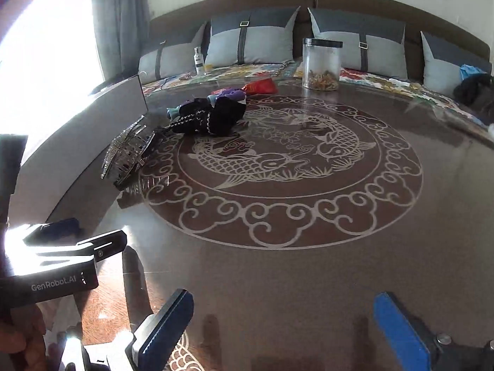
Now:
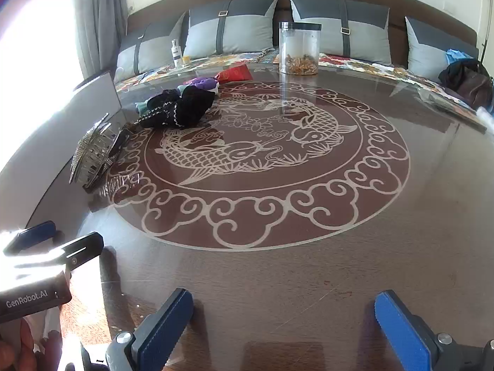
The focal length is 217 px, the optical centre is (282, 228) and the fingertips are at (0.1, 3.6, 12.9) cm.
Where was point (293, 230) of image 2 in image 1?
[321, 233]
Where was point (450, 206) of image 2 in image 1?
[460, 219]
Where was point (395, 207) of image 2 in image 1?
[408, 218]
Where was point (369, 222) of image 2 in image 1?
[386, 230]
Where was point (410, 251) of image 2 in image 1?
[421, 256]
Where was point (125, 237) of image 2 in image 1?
[159, 234]
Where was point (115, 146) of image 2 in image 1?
[149, 148]
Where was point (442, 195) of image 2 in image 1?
[453, 209]
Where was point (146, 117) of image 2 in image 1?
[179, 122]
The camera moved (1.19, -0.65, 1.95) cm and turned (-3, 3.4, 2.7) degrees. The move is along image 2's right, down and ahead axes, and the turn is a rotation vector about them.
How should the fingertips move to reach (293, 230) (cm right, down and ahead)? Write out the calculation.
Same point in image 1: (321, 233)
Lens distortion: small
Without the rotation = (321, 233) rotated by (3, -3.4, -2.7) degrees = (308, 220)
Parallax in x = 308 - 293 = 15 px
Pixels from centre = 308 - 282 = 26 px
Depth = (focal length * move right - pixels from centre * move ahead) / parallax = (217 * 1.19 - 26 * 1.95) / 15 = (258.23 - 50.7) / 15 = 207.53 / 15 = 13.8 cm
Right of the camera = (x - centre x) * depth / focal length = (293 - 282) * 13.8 / 217 = 0.7 cm
Down from the camera = (y - centre y) * depth / focal length = (230 - 228) * 13.8 / 217 = 0.1 cm
From the fingertips = (right, down, depth) - fingertips = (0.7, 0.1, 13.8) - (0.1, 3.6, 12.9) = (0.6, -3.5, 0.9) cm
Would the fingertips close on that exact spot? no
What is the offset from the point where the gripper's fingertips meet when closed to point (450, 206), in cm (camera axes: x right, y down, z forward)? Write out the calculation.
Same point in image 1: (460, 219)
Lens distortion: too large to triangulate
Depth: about 15.5 cm
Right of the camera: about 15.5 cm
Down from the camera: about -2.0 cm
From the fingertips = (right, down, depth) - fingertips = (15.5, -2.0, 15.5) - (0.1, 3.6, 12.9) = (15.4, -5.6, 2.6) cm
Would the fingertips close on that exact spot? no
